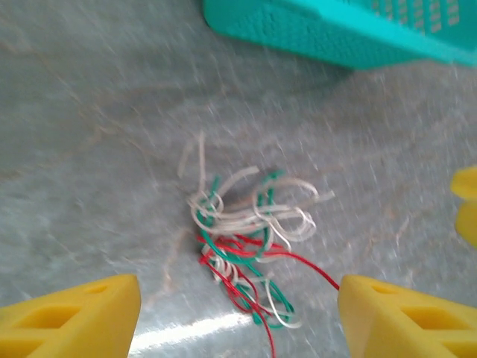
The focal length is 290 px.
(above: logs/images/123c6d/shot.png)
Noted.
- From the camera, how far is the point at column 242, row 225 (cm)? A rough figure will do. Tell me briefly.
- The camera is 21 centimeters from the point at column 242, row 225.
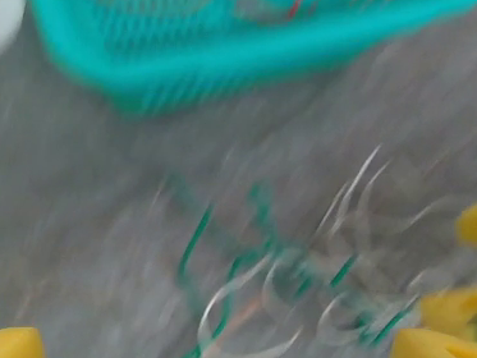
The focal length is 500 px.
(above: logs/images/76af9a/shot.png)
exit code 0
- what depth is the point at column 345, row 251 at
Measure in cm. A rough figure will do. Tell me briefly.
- Around 33 centimeters.
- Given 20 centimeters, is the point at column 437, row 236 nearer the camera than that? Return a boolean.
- False
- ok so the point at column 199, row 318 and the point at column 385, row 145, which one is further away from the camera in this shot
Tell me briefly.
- The point at column 385, row 145 lies farther out.
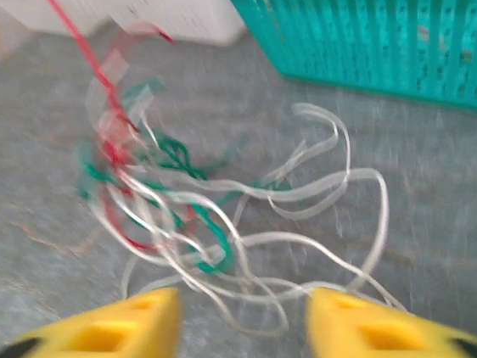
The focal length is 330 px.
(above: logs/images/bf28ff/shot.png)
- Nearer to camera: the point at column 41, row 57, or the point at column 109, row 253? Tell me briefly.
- It looks like the point at column 109, row 253 is nearer.
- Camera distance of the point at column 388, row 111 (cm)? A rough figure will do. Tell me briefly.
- Estimated at 23 centimeters.
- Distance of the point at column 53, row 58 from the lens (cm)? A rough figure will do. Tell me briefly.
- Estimated at 49 centimeters.
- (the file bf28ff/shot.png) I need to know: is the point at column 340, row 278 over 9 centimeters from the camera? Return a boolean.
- True
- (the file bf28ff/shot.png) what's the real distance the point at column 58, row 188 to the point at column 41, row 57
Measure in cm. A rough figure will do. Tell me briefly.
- It comes to 32 centimeters.
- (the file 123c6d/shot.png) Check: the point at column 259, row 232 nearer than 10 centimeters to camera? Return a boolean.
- False
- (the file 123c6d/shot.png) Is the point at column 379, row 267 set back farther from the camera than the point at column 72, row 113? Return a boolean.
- True
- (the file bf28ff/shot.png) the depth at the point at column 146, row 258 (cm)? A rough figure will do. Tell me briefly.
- I'd estimate 21 centimeters.
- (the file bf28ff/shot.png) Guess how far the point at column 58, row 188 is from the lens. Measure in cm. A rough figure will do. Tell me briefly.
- Roughly 29 centimeters.
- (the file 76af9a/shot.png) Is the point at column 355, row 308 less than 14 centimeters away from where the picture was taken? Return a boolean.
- False
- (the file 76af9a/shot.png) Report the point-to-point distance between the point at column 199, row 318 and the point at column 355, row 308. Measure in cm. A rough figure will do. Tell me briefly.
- About 10 centimeters.
